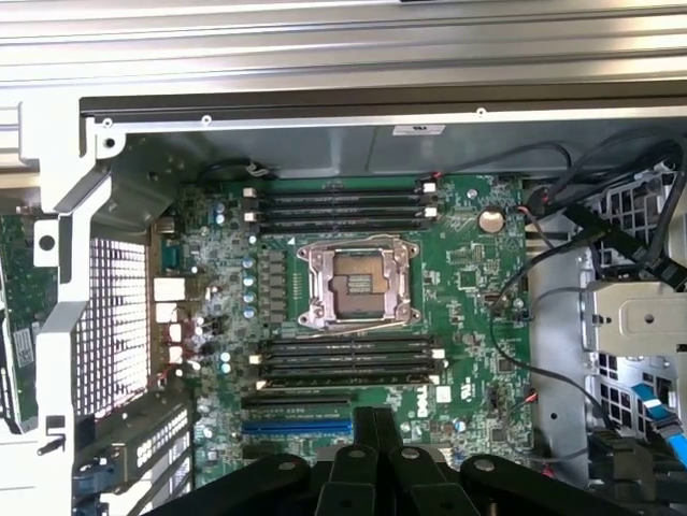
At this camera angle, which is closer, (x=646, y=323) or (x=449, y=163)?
(x=646, y=323)

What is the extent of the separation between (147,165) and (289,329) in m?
0.17

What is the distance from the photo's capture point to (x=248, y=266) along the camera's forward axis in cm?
35.0

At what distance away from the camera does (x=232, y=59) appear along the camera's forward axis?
388 millimetres

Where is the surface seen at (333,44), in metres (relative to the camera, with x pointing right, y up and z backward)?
(-0.009, 0.197, -0.391)

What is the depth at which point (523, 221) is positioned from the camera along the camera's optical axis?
14.15 inches

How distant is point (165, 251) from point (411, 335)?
0.709 ft

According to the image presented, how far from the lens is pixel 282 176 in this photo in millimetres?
352

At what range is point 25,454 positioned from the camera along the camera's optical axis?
1.224ft

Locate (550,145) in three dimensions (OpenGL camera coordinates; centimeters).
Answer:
(13.2, 7.1, -26.8)

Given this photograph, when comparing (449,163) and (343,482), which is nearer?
(343,482)

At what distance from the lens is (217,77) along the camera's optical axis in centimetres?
38.6

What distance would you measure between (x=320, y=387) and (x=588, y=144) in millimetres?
251

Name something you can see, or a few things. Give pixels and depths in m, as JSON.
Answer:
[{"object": "gpu", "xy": [23, 323], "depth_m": 0.297}, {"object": "large green motherboard", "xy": [460, 281], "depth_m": 0.357}]

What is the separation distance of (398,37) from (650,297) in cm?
29.9

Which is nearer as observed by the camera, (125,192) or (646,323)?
(125,192)

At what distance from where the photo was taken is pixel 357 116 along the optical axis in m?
0.21

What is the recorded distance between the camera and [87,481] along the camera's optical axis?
22.7cm
